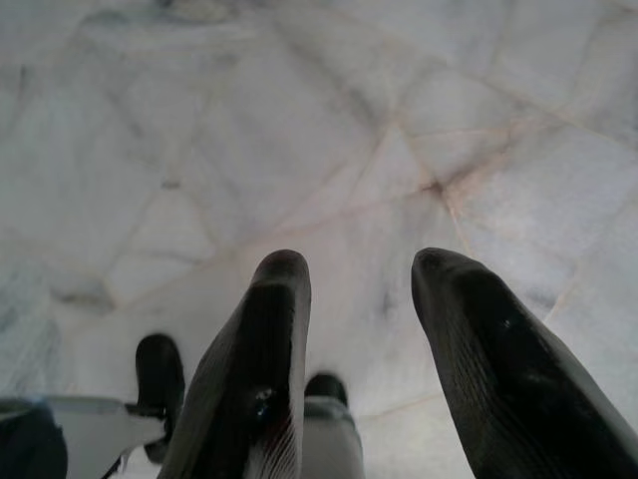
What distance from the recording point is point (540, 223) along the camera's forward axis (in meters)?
0.675

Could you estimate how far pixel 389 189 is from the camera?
0.694m

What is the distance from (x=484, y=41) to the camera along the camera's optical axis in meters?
0.755

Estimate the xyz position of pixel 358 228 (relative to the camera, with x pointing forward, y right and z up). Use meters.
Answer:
(0.684, 0.064, 0.010)

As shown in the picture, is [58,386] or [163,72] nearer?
[58,386]

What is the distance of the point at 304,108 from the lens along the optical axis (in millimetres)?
735

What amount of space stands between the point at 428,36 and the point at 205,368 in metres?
0.833

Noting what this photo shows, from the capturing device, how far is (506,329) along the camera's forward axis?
6.3 cm

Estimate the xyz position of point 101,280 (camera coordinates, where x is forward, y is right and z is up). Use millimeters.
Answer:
(693, -379, -81)

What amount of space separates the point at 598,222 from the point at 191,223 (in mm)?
691

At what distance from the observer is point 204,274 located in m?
0.683

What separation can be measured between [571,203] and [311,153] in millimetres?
452

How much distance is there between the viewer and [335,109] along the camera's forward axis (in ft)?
2.398

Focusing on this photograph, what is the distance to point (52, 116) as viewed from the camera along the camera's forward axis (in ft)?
2.669

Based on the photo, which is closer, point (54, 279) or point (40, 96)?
point (54, 279)

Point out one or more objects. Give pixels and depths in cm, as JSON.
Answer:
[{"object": "pale floor tiles", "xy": [299, 119], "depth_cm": 73.1}]

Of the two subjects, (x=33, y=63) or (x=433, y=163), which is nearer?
(x=433, y=163)

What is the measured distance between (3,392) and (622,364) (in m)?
1.010
